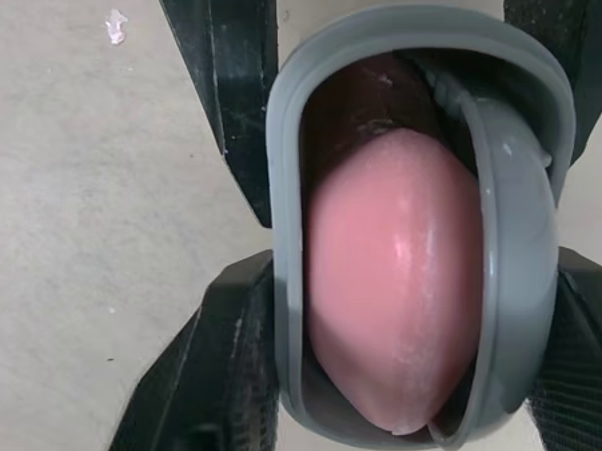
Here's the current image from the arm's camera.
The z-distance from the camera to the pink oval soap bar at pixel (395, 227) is 63 mm.
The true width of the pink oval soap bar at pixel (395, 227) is 23 mm.
